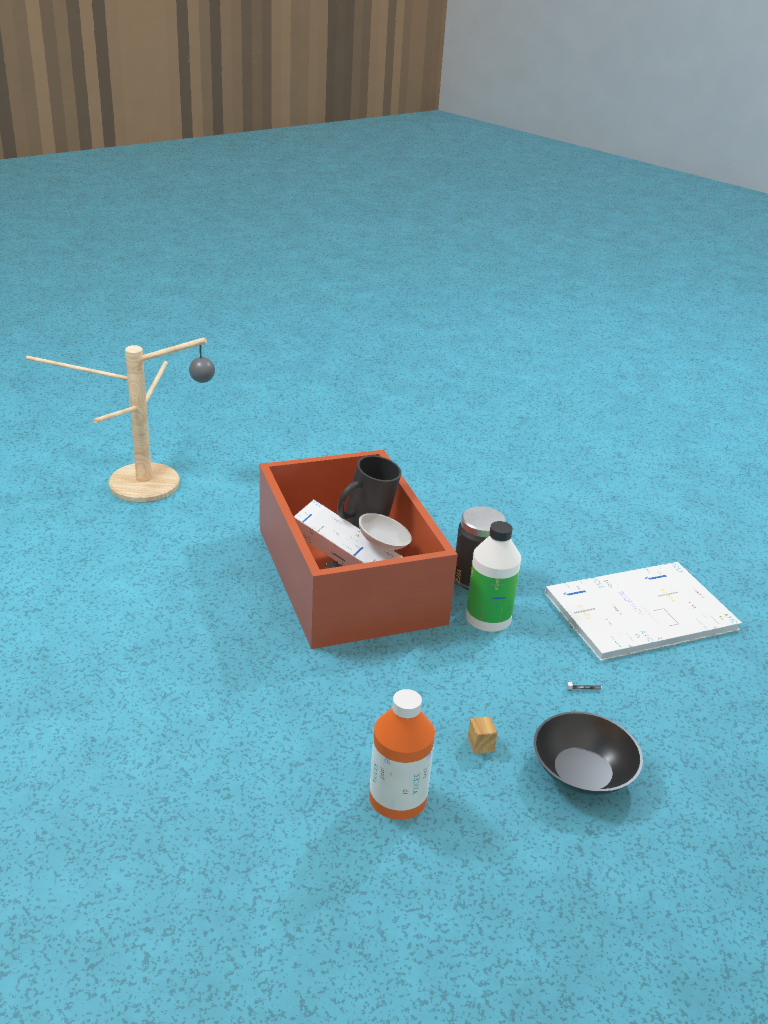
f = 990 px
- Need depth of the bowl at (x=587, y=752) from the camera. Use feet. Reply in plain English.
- The depth is 3.9 feet.
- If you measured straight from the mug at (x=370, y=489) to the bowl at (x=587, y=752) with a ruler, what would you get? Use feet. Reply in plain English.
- 1.5 feet
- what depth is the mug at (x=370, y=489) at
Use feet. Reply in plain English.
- I'd say 4.6 feet.
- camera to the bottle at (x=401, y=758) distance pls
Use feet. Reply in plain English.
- It's 3.4 feet away.
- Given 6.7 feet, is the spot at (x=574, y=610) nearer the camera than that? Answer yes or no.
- yes
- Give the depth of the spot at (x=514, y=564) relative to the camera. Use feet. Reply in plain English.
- Close to 4.4 feet.
